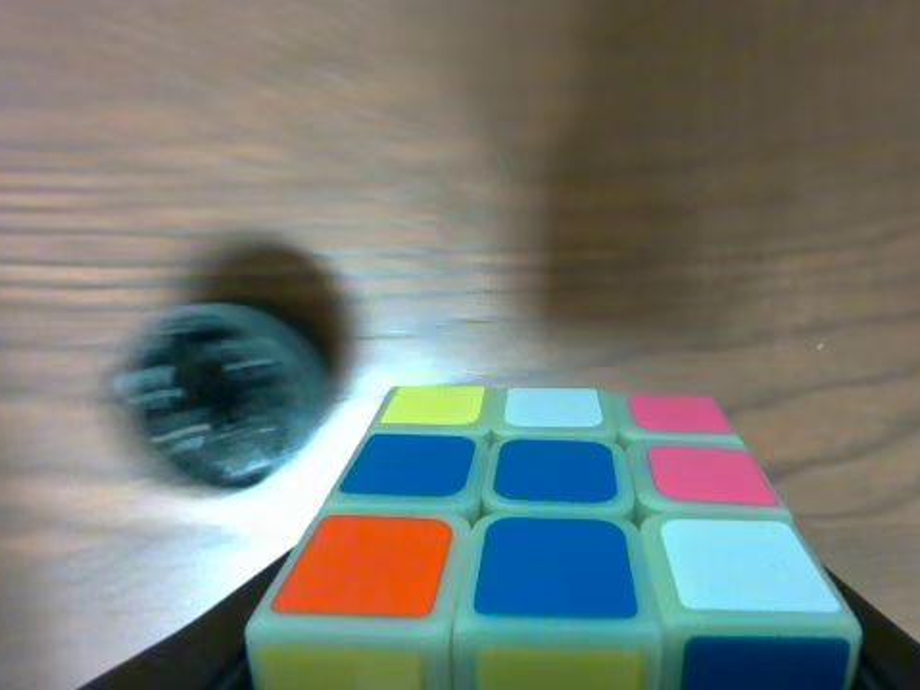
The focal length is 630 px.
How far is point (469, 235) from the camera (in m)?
0.172
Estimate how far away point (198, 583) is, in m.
0.200
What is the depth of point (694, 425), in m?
0.096
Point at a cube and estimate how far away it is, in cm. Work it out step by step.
Pixel: (761, 631)
Endpoints: (657, 602), (844, 602)
Apparent span = 844 - 657 = 187 px
Actual span: about 1.9 cm
Depth = focal length * actual span / apparent span = 630 * 1.9 / 187 = 6.4 cm
